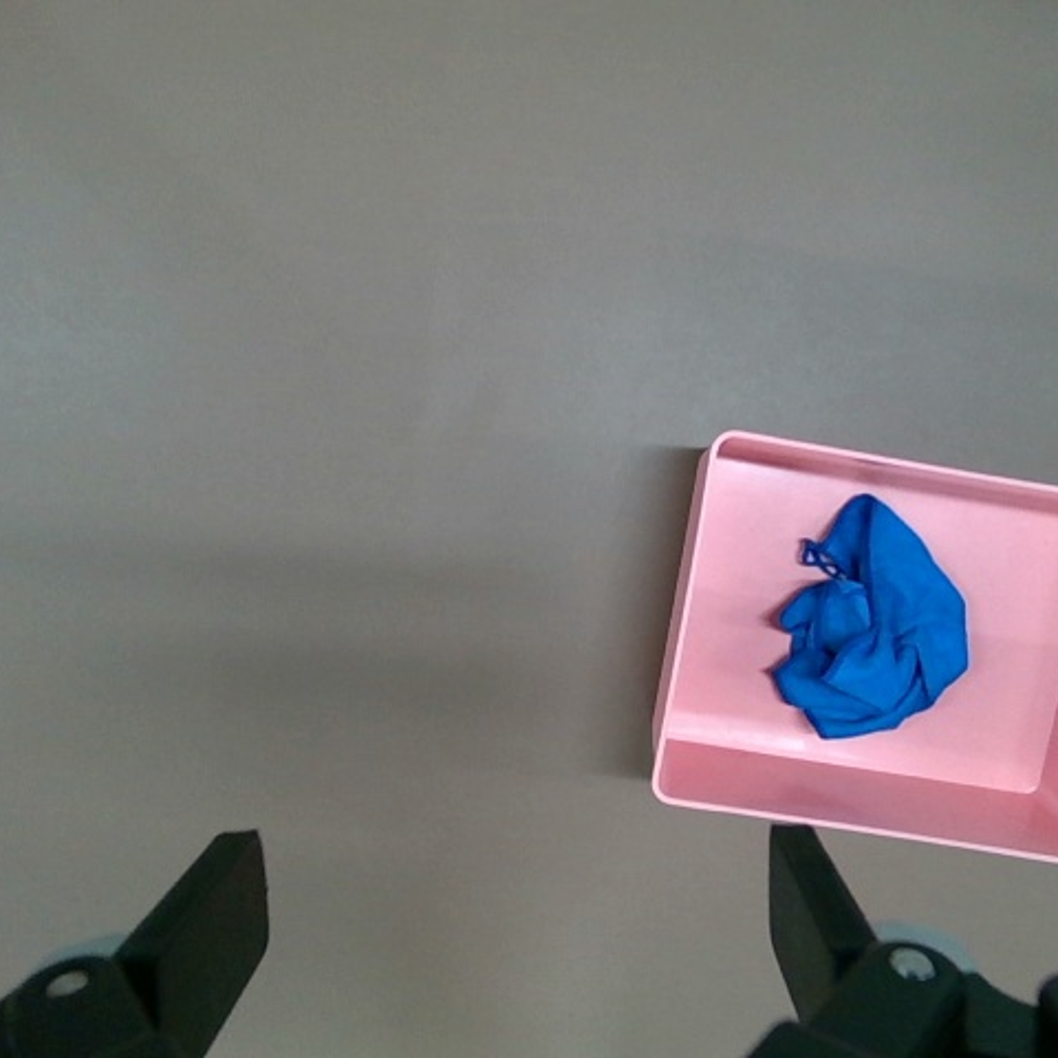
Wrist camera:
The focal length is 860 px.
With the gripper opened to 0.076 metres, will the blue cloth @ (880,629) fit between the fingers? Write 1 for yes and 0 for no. 0
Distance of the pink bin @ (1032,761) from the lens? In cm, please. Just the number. 65.3
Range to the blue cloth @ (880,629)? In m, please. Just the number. 0.605
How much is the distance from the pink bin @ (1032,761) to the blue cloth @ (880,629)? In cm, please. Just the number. 18.0
